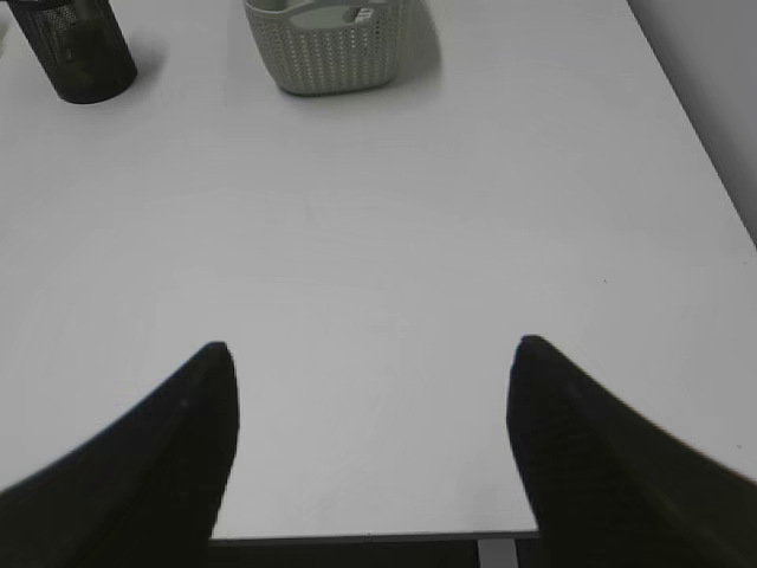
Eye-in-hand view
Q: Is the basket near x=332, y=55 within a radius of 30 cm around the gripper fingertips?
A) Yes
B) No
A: B
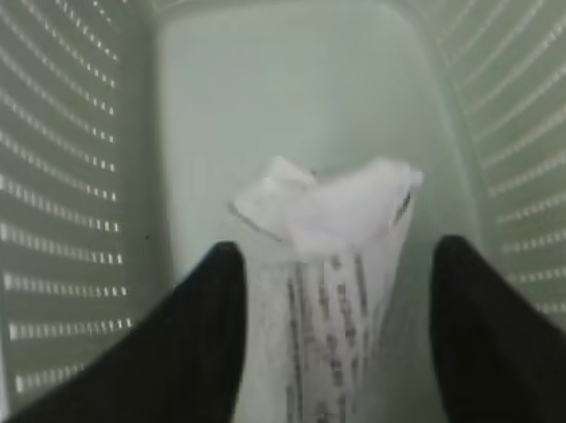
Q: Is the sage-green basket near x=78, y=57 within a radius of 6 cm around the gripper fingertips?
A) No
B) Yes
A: A
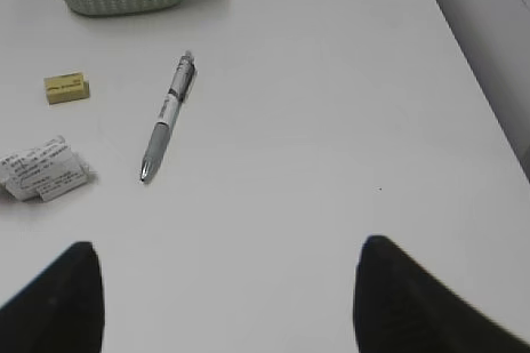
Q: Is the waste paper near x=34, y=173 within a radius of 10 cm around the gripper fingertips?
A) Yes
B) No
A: B
